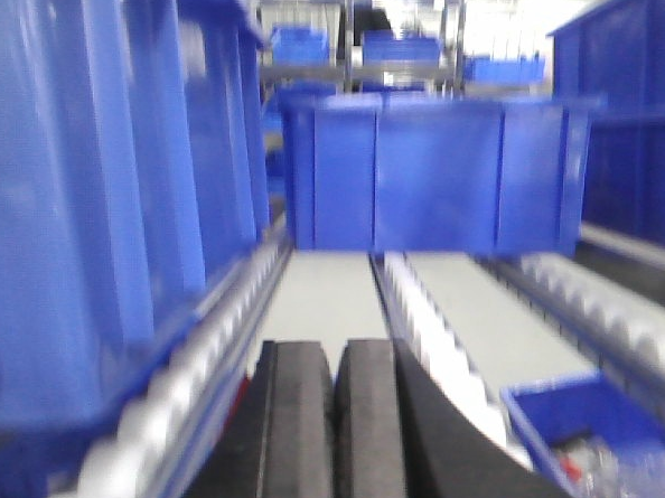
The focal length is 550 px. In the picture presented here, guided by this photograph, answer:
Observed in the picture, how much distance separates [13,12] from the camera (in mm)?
178

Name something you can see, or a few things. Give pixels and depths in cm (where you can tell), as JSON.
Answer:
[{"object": "small blue bin", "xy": [597, 425]}, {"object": "ribbed blue wall", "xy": [68, 201], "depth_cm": 20.1}]

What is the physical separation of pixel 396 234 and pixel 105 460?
1.371 feet

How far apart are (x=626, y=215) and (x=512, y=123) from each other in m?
0.191

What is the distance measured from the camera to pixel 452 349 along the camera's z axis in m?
0.357

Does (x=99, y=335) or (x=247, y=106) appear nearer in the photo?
(x=99, y=335)

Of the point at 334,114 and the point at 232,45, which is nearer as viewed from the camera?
the point at 232,45

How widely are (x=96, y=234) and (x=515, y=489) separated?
18.8cm

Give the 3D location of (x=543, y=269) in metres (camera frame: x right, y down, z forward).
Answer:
(0.202, 0.019, 0.532)

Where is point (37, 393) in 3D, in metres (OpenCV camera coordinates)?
(-0.115, 0.056, 0.217)

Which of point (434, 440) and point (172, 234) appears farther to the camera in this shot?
point (172, 234)

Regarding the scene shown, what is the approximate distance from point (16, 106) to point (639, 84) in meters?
0.633

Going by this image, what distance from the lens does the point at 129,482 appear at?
22.9 cm

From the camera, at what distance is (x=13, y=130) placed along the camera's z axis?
189 millimetres

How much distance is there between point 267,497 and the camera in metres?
0.070

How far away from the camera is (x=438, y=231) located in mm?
607

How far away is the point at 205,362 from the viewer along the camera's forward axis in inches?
12.90

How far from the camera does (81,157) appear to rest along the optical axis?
0.205 m
